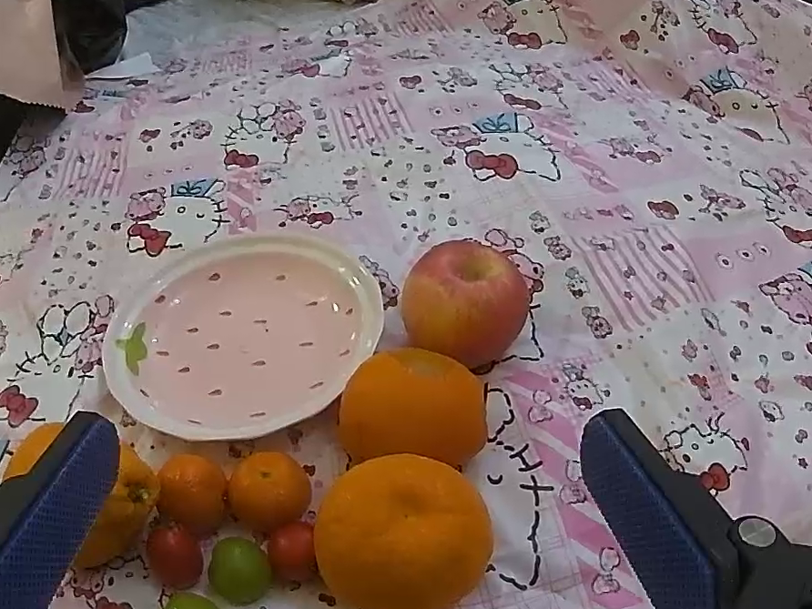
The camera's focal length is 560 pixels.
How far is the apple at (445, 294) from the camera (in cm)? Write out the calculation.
Real size: about 8.2 cm
Endpoints: (404, 278), (523, 325)
Size in pixels = sqrt((523 - 404)^2 + (325 - 278)^2) = 128 px
Depth = focal length * real size / size in pixels = 560 * 8.2 / 128 = 35.9 cm
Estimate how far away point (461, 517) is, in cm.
22.1
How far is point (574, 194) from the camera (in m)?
0.467
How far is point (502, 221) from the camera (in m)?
0.459
